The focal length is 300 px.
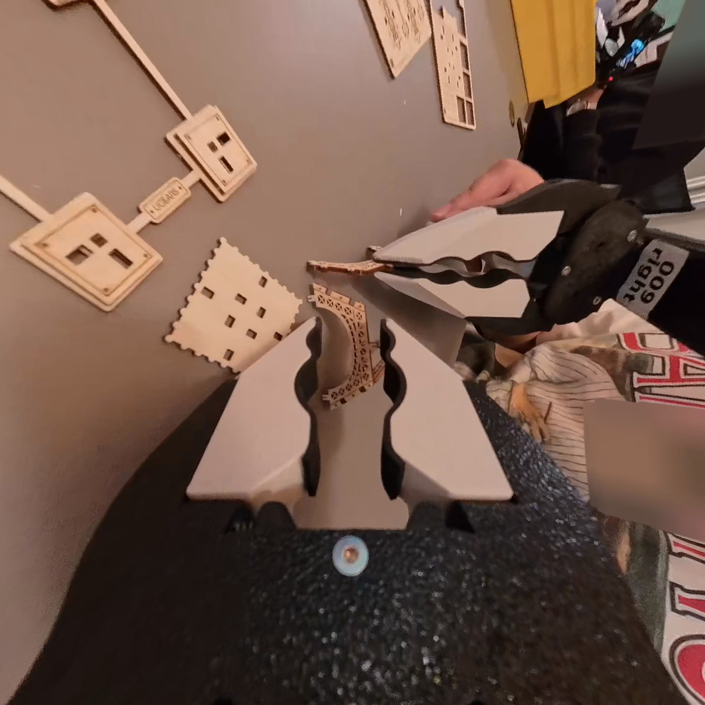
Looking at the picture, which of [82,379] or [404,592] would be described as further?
[82,379]

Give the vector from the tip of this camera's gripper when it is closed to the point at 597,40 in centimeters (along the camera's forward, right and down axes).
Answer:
(53.8, 57.1, -71.4)

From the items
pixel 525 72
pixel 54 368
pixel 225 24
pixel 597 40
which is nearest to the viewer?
pixel 54 368

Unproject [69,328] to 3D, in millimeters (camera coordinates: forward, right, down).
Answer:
(87, -83, -7)

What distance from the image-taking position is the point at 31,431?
0.08 m

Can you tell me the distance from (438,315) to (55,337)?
10.25 inches

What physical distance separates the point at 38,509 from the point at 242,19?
7.60 inches

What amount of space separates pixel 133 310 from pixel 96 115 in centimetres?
5.9

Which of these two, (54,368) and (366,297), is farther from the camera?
(366,297)

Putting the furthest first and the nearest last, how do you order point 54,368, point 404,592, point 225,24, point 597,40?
point 597,40 → point 225,24 → point 54,368 → point 404,592

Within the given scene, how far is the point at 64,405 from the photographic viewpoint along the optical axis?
0.09m

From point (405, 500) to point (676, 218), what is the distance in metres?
4.08

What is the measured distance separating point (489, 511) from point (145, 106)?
156mm

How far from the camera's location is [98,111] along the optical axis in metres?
0.09

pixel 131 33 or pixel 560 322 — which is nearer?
pixel 131 33

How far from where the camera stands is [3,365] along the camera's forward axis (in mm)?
78

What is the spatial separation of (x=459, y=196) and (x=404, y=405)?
0.16 metres

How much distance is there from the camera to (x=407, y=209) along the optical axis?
0.760ft

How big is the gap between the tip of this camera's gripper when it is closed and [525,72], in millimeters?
705

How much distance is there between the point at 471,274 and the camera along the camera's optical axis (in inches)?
7.81

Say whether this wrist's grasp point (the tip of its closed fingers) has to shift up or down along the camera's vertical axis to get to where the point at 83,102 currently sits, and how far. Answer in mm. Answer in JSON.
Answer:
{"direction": "up", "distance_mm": 60}

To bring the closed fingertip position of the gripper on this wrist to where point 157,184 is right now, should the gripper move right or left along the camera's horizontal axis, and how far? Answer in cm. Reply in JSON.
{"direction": "left", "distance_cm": 6.8}

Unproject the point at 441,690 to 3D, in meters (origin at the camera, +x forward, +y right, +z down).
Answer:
(0.037, 0.011, 0.043)

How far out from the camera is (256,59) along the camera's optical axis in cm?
13.0

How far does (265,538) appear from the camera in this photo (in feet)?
0.17

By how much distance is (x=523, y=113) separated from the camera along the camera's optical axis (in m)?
0.55

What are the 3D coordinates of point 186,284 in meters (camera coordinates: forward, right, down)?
(0.111, -0.062, -0.026)
